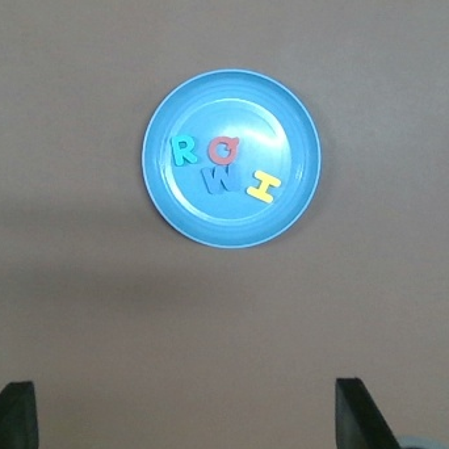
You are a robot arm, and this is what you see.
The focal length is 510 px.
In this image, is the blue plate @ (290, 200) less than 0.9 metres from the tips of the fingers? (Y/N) Y
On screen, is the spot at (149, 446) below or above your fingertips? below
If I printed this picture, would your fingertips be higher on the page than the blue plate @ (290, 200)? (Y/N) N
